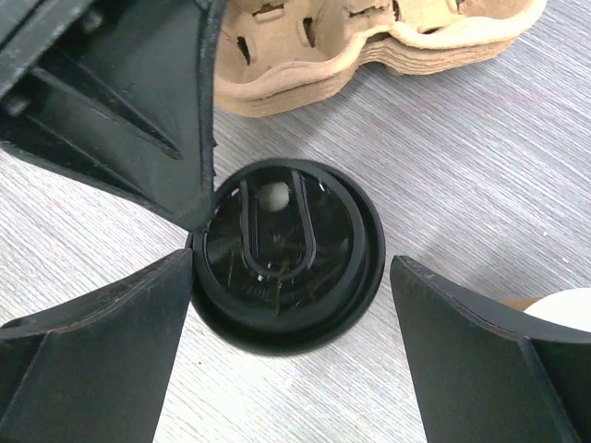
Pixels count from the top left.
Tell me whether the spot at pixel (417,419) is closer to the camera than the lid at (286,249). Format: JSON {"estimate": false}
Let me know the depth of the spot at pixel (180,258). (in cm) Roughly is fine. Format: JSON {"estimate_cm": 14}
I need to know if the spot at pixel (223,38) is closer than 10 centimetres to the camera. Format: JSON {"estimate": false}
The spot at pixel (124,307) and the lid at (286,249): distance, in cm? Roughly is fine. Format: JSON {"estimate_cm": 7}
